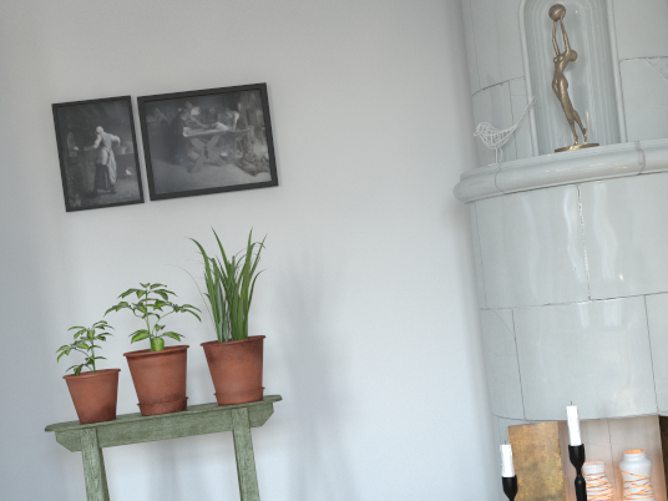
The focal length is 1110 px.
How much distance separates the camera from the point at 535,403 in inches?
120

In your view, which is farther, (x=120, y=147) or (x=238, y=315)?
(x=120, y=147)

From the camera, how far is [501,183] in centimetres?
305

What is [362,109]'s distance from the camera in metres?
3.65

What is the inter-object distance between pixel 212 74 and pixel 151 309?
2.56ft

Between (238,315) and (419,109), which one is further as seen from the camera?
(419,109)

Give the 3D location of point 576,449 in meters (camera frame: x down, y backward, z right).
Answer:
(0.49, -2.72, 0.59)

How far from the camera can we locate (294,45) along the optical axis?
11.9 ft

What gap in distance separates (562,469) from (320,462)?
35.0 inches

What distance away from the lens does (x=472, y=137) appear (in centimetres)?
370

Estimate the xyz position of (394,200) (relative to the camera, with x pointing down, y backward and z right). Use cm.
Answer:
(-16, -366, 20)

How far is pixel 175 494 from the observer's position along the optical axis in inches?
139

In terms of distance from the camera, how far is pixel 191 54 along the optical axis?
3583mm

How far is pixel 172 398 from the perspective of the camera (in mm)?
3020

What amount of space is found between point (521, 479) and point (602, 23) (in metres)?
1.25

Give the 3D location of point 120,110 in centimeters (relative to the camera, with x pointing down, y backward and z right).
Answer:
(-45, -353, -68)

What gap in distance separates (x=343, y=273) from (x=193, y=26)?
0.92 meters

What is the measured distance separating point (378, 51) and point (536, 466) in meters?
1.45

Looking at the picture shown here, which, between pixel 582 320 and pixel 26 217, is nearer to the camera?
pixel 582 320

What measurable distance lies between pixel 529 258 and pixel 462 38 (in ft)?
3.23

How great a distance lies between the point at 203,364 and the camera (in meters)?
3.55
